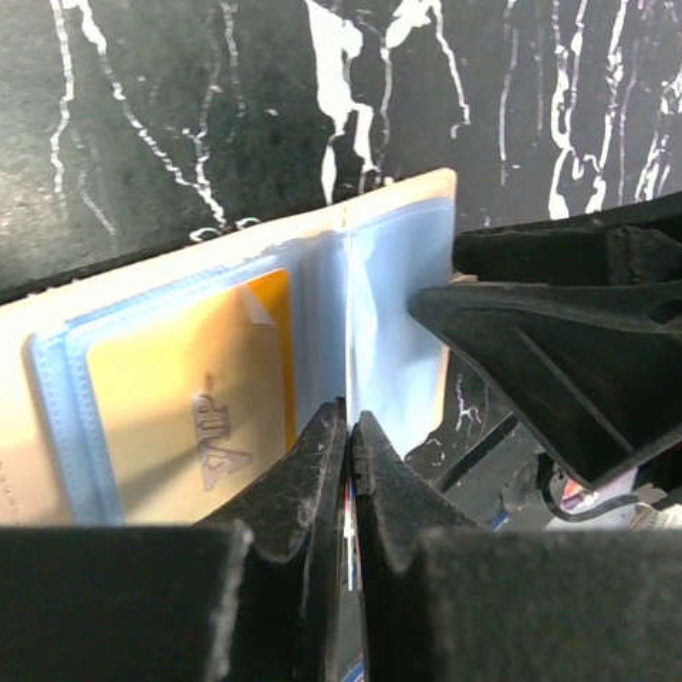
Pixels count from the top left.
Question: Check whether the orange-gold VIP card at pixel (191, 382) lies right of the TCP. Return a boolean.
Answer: False

